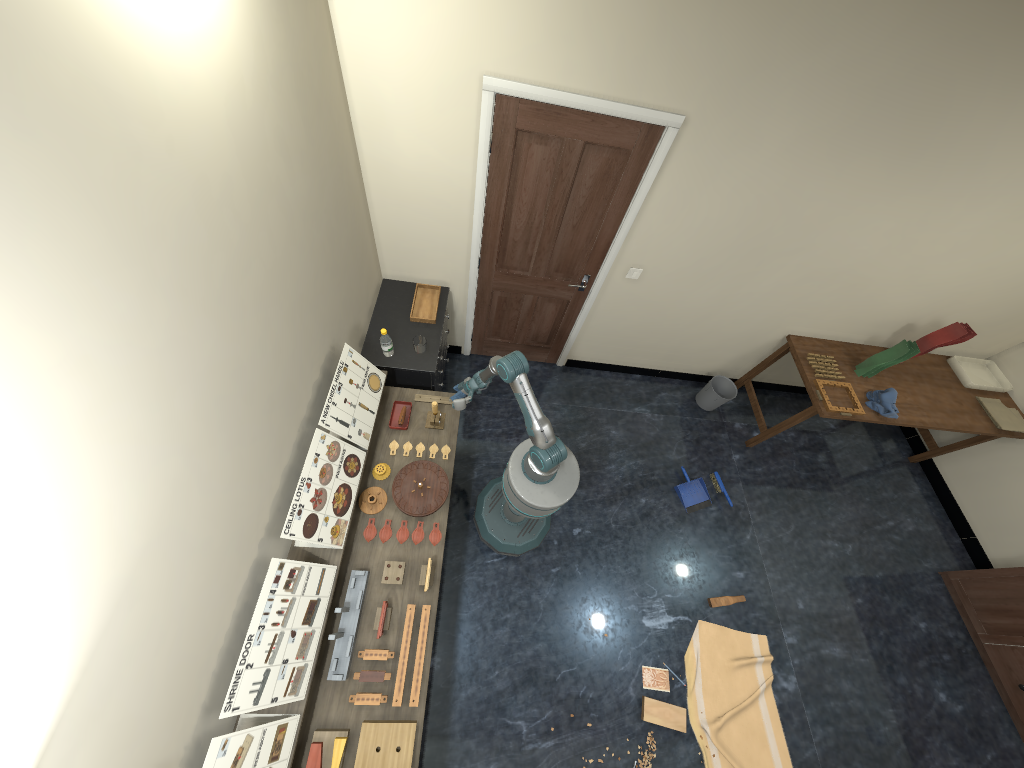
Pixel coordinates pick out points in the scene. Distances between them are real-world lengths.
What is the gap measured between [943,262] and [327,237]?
3.515 meters

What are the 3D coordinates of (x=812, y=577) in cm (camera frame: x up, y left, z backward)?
(-144.4, -224.3, -276.9)

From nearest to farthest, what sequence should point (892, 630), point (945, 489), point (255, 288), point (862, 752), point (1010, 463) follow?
point (255, 288) → point (862, 752) → point (892, 630) → point (1010, 463) → point (945, 489)

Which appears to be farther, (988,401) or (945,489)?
(945,489)

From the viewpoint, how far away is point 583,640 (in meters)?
2.347

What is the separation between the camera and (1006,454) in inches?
114.82

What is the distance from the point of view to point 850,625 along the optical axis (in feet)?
8.656

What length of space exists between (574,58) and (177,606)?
224.3 centimetres

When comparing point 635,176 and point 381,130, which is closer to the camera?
point 381,130

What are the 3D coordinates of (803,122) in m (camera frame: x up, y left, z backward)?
(1.170, -1.304, -1.659)

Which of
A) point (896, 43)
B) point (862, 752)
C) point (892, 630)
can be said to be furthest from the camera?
point (892, 630)

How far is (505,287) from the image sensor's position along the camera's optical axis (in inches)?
102.08

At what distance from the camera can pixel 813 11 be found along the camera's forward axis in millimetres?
1354

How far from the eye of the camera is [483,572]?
2.453 metres

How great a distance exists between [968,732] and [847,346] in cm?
263.5

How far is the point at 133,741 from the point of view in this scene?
2.782 ft

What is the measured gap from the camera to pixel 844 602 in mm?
2713

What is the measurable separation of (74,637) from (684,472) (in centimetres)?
318.3

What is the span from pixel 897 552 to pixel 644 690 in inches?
96.30

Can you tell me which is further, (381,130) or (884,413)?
(884,413)

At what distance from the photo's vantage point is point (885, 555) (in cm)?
294.6

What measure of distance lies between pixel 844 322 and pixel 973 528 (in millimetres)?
2129

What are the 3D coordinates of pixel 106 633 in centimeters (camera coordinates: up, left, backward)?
(-50.5, 82.0, -75.0)
